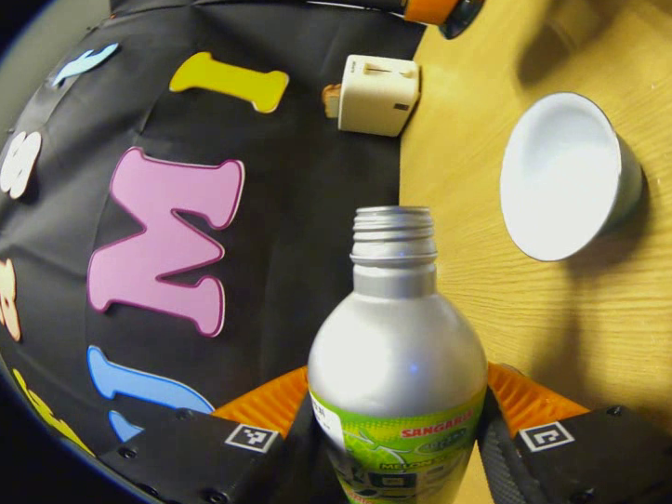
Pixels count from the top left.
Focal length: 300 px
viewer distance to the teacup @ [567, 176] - 103 mm
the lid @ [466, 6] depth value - 106 mm
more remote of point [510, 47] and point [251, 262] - point [251, 262]
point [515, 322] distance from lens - 199 mm
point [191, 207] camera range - 536 mm
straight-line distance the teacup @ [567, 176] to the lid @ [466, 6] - 135 mm
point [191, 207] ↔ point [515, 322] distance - 567 mm
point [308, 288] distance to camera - 570 mm
